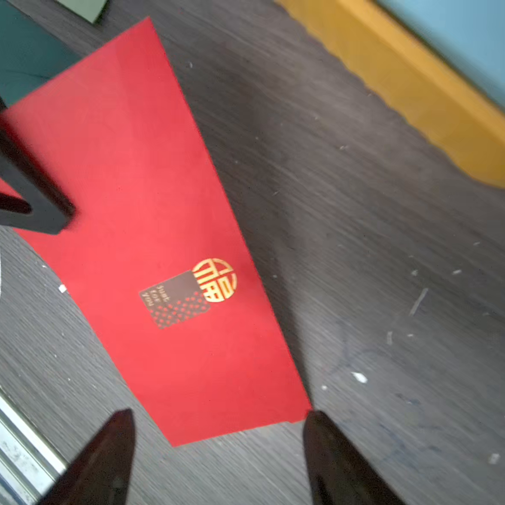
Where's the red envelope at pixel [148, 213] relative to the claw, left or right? left
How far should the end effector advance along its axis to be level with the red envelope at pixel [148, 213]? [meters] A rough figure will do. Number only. 0.08
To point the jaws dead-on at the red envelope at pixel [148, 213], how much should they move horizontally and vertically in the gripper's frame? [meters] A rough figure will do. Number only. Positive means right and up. [-0.04, 0.04]
